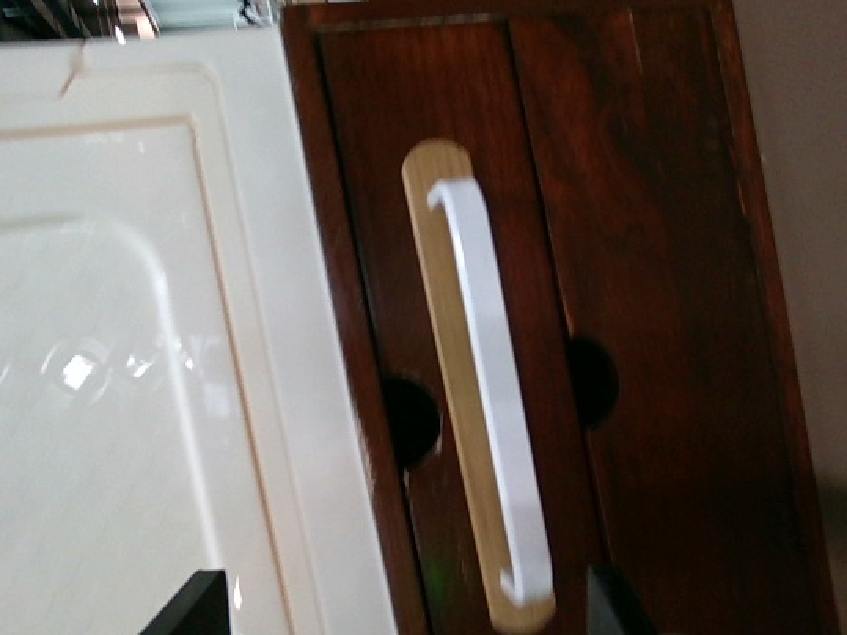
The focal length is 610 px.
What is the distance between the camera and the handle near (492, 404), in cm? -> Approximately 21.9 cm.
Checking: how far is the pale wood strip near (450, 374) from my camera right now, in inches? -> Approximately 9.6 in.
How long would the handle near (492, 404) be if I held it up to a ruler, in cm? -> Approximately 20.7 cm.
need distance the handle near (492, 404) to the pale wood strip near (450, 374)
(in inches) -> Approximately 1.2 in.
